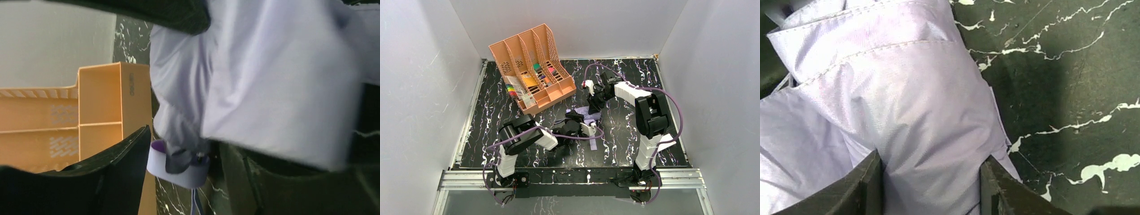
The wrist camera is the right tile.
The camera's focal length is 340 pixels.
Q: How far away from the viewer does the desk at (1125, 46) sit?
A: About 15.3 cm.
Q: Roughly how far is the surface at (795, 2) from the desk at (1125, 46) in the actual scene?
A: About 14.2 cm.
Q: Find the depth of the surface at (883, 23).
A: About 12.9 cm.
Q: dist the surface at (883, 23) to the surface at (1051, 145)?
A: About 9.9 cm.
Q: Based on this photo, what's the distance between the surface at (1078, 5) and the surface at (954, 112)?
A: About 8.1 cm.
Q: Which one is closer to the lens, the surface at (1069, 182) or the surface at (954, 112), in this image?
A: The surface at (954, 112).
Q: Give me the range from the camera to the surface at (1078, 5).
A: About 15.6 cm.
